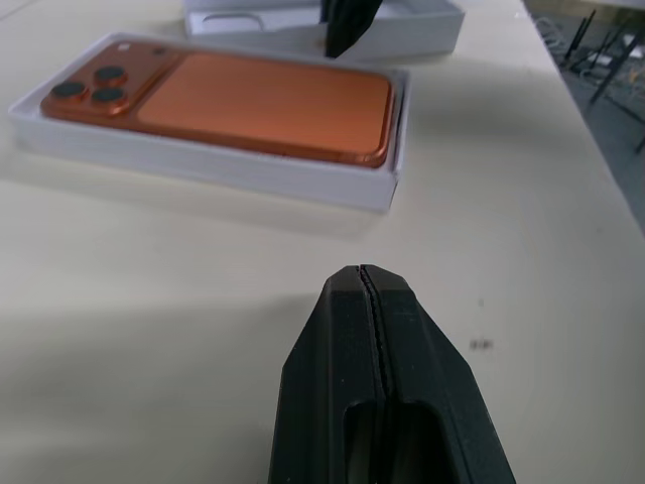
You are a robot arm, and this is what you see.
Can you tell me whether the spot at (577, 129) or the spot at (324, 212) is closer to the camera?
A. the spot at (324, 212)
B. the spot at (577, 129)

A

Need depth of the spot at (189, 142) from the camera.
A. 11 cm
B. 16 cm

B

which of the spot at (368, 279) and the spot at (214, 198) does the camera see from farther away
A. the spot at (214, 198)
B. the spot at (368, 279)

A

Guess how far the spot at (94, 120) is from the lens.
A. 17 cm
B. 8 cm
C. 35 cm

A

